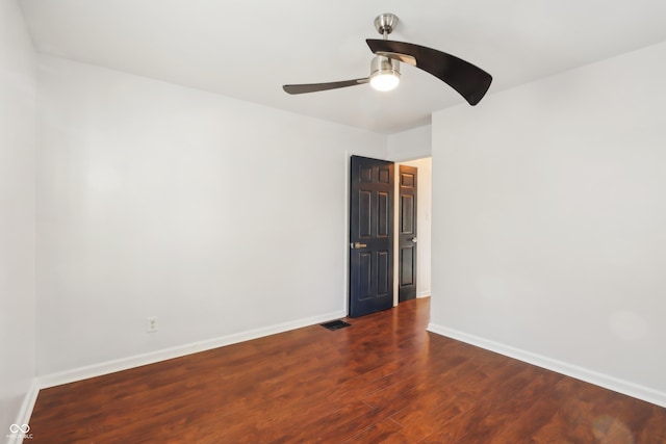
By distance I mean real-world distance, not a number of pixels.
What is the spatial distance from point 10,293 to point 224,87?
2.28 meters

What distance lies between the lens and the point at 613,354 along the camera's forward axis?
246cm

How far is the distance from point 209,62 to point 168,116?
73 cm

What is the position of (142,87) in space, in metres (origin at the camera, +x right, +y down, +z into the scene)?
(-1.72, -1.21, 2.80)

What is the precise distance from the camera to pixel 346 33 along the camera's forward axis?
2.12 m

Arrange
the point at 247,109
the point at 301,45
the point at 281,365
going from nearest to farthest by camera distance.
the point at 301,45 < the point at 281,365 < the point at 247,109

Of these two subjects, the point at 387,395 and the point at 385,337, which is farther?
the point at 385,337

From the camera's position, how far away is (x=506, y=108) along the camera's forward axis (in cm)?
309

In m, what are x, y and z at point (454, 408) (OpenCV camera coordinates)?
(0.86, 1.32, 2.21)

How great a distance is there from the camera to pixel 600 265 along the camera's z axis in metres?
2.53

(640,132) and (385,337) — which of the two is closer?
(640,132)

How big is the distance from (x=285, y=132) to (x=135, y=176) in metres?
1.65

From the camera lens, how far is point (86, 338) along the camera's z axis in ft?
8.45

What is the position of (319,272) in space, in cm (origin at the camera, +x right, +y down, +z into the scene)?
(-17, 66, 405)

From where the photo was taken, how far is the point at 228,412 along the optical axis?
2.15m

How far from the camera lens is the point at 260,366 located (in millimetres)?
2818

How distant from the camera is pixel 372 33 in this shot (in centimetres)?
212

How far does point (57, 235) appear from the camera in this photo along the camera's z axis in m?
2.46

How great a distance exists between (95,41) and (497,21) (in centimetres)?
280

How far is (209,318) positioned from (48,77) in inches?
96.2

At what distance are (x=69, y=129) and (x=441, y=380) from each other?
12.0 ft

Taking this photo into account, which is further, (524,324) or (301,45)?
(524,324)

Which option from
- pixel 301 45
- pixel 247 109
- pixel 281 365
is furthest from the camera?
pixel 247 109
